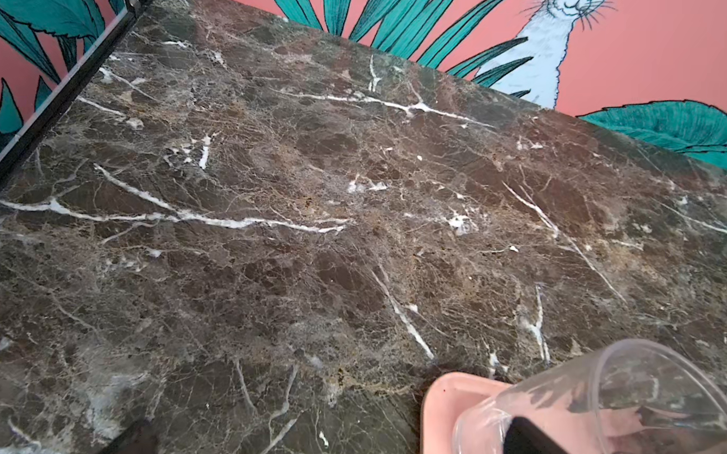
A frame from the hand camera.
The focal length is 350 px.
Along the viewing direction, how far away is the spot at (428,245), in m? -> About 0.36 m
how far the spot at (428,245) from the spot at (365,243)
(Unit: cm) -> About 7 cm
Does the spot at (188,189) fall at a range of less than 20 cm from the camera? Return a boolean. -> False
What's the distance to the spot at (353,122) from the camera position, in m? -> About 0.42 m
